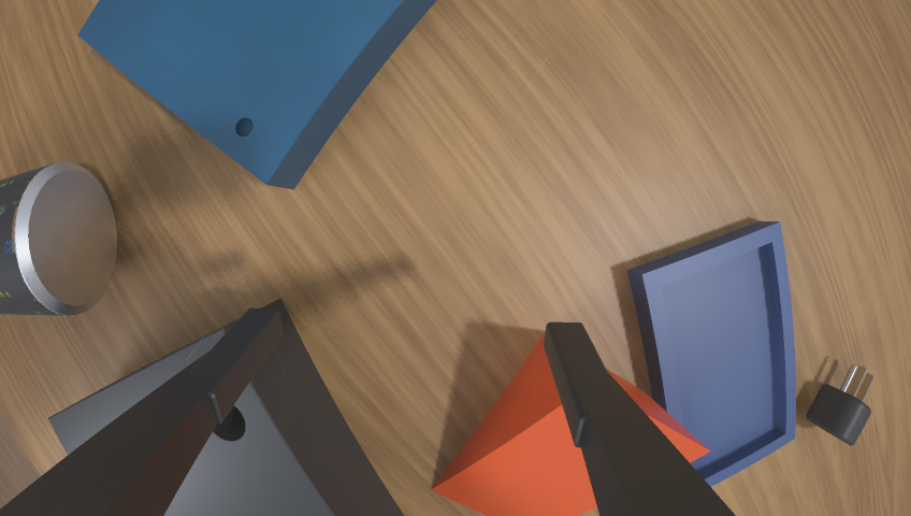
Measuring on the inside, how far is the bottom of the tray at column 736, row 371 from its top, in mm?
8 mm
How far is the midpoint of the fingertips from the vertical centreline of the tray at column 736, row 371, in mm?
148 mm
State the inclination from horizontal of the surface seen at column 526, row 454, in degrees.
33°
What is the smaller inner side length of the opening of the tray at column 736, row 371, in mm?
64 mm
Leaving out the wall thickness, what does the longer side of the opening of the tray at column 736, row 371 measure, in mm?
106 mm
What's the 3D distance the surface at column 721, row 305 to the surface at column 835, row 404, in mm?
106 mm
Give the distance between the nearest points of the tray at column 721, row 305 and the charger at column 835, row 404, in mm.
19 mm
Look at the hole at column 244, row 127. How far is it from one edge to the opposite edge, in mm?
7 mm
